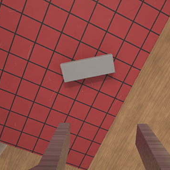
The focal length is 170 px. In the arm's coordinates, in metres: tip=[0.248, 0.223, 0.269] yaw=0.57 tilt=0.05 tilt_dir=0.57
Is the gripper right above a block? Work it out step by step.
Block: at (88, 67)
Spot straight below the gripper: (91, 74)
Error right in the image ≈ -0.006 m
Error up in the image ≈ 0.011 m
Image right, in the arm's axes = (cos(yaw), sin(yaw)) = (cos(0.57), sin(0.57)) = (0.842, 0.540)
Image up, in the arm's axes = (-sin(yaw), cos(yaw)) = (-0.540, 0.842)
Move = error right * image right + error up * image up = -0.006 * (0.842, 0.540) + 0.011 * (-0.540, 0.842) = (-0.011, 0.006) m
Goal = tip + move = (0.248, 0.223) + (-0.011, 0.006) = (0.237, 0.229) m
Length of the move = sqrt((-0.011)^2 + 0.006^2) = 0.013 m
Lined up (within 0.02 m)? 0.013 < 0.02, so yes
